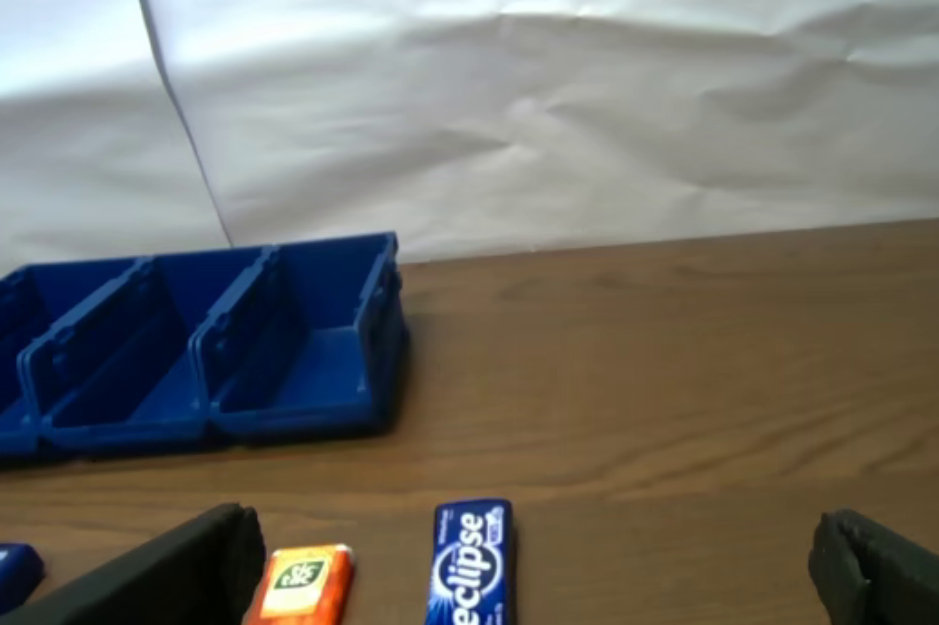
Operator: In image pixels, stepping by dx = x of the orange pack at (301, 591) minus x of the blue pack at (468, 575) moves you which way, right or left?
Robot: Left.
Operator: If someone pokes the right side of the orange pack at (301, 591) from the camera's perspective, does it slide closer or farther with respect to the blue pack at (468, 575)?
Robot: Farther.
